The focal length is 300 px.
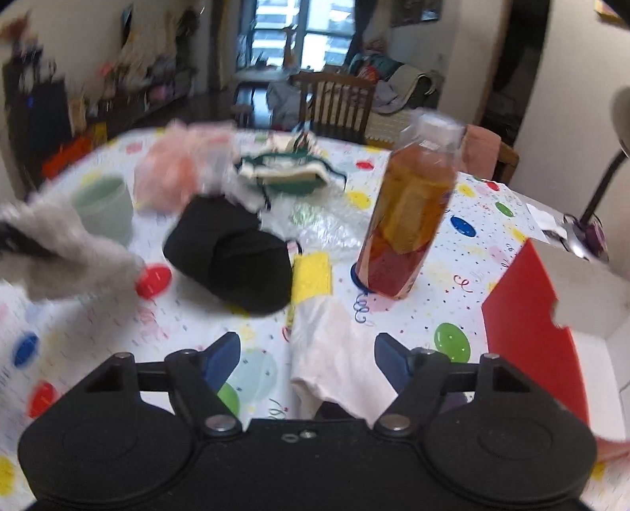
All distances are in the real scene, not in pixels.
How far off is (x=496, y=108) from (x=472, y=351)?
4274mm

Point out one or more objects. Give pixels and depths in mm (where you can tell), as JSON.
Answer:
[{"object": "black cloth", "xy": [236, 260], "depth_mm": 248}, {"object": "white cloth", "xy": [335, 355]}, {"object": "open red box", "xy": [530, 336], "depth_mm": 198}]

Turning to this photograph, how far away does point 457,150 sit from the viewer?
0.685 ft

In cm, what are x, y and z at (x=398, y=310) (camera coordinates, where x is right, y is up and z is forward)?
(8.4, -5.5, 28.7)

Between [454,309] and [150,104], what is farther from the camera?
[150,104]

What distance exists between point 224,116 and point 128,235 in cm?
312.4

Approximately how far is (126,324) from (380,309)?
24.8 centimetres

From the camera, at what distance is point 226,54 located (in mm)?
3637

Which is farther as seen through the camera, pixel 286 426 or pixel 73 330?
pixel 73 330

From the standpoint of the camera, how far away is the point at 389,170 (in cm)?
24.2

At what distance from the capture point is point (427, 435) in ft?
0.171

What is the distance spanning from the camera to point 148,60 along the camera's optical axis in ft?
8.176

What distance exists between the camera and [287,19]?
342.8 cm

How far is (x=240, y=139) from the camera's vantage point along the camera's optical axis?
1.862 feet

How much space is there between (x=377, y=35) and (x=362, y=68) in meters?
1.042

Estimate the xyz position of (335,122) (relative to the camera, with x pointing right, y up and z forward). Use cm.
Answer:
(12.9, 81.5, 168.7)

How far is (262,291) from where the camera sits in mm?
257

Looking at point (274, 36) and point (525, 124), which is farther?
point (274, 36)
